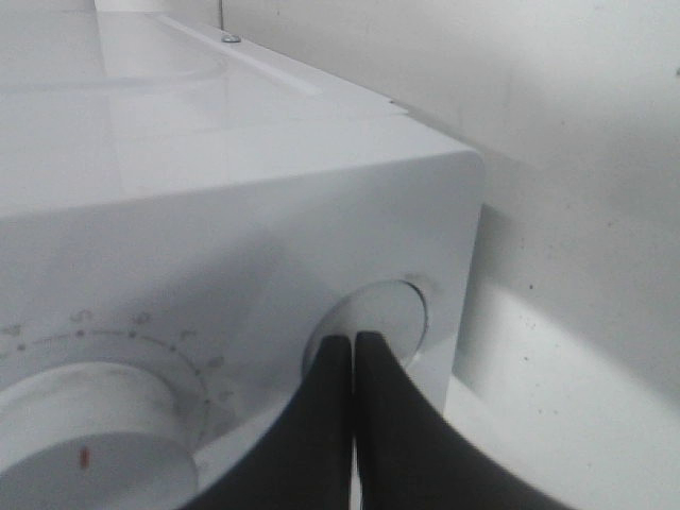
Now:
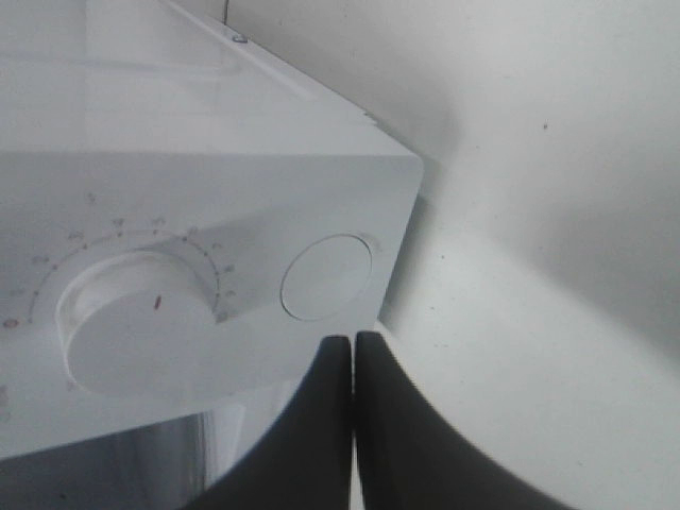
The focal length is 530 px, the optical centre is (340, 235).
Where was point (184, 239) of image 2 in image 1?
[131, 335]
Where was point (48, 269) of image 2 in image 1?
out of view
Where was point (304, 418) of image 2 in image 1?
on the gripper
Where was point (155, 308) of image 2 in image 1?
[82, 466]
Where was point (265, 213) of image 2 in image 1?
[254, 272]
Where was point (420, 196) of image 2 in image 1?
[486, 205]
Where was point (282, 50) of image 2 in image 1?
[286, 46]
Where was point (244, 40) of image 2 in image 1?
[237, 40]
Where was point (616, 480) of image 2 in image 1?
out of view
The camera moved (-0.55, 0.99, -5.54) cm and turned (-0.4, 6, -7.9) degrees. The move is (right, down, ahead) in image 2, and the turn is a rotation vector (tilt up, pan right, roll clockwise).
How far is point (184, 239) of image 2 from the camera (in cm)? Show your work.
In image 1: (131, 335)
Lens distortion: small
Without the rotation = (131, 335) rotated by (0.4, -6, 7.9) degrees = (52, 301)
Shift in x = 52 - 184 = -132 px
Pixels from centre = 52 - 340 = -288 px
Depth = (focal length · move right - pixels from centre · move ahead) / shift = (530 · (-0.55) - (-288) · (-5.54)) / (-132) = (-291.5 - 1595.52) / (-132) = -1887.02 / (-132) = 14.3 cm
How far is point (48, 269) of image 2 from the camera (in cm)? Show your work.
In image 1: out of view, so can't triangulate
Depth by eye ≈ 13.1 cm
